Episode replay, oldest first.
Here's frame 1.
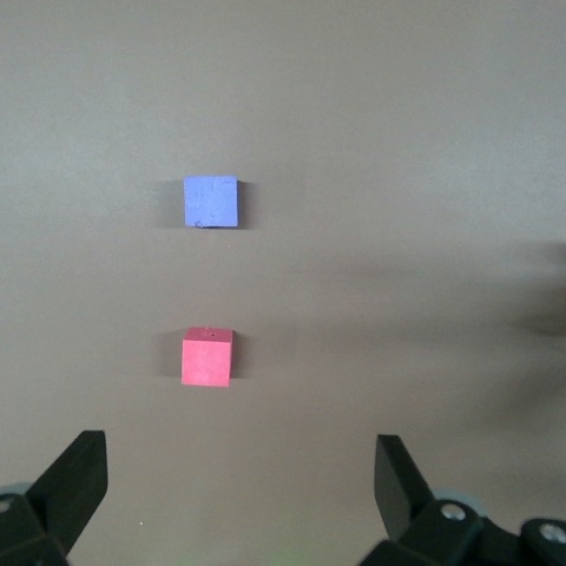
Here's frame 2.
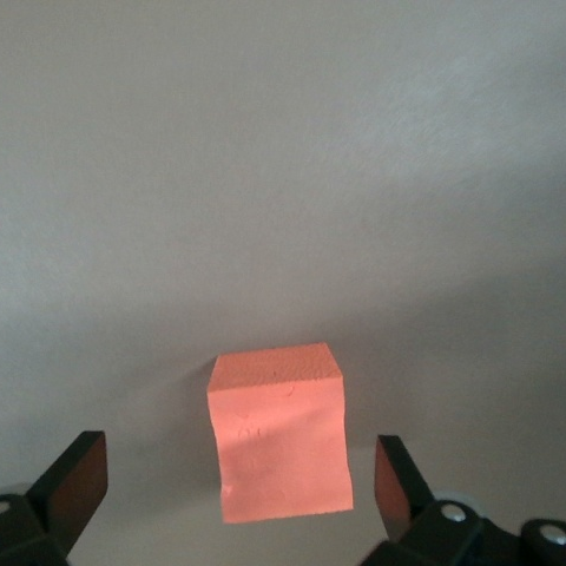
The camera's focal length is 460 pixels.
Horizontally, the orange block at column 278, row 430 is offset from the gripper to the right.
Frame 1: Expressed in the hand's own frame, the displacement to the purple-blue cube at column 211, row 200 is 5.9 centimetres to the left, 13.1 centimetres up and 38.8 centimetres forward.
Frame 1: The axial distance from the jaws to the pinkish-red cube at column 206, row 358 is 40.3 centimetres.
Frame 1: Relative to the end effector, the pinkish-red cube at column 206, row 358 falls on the left.
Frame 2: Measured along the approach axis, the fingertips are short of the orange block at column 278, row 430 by 3.1 centimetres.
